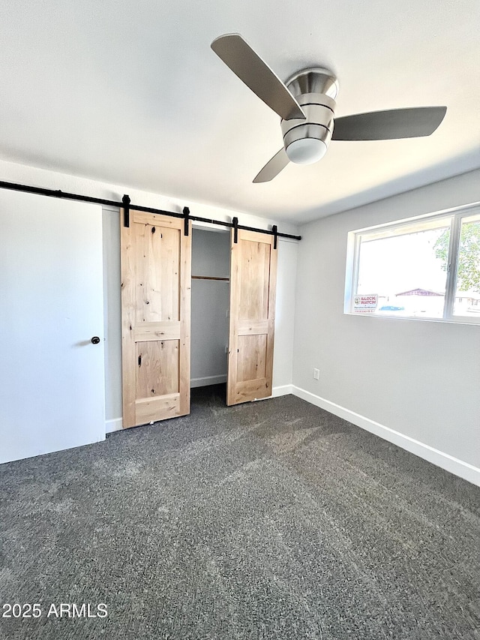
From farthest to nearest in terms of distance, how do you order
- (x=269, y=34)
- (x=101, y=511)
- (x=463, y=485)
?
(x=463, y=485) → (x=101, y=511) → (x=269, y=34)

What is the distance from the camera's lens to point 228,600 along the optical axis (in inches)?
46.5

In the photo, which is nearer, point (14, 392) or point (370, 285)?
point (14, 392)

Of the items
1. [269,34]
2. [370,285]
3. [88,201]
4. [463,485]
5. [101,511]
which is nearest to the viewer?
[269,34]

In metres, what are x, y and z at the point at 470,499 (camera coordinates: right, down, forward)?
(1.61, 1.25, 1.85)

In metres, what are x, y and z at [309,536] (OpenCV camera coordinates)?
(0.40, 1.25, 1.52)

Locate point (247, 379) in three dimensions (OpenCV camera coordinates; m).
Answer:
(0.09, 0.76, 3.39)

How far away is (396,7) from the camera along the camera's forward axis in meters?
0.92

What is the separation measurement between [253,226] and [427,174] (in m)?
1.79

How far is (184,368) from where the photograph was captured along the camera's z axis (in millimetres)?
2938

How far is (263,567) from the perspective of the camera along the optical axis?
1.33 metres

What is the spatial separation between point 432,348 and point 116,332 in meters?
2.88

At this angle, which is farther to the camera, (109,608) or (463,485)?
(463,485)

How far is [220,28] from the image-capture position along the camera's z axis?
3.32 ft

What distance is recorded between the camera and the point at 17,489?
182 cm

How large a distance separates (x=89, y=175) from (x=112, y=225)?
0.43m

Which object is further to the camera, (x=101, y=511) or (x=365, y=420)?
(x=365, y=420)

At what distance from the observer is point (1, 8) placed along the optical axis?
949 millimetres

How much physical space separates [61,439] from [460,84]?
11.5 feet

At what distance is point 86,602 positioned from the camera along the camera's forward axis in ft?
3.80

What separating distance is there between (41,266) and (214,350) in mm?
2599

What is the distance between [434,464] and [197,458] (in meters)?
2.00

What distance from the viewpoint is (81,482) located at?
191 centimetres
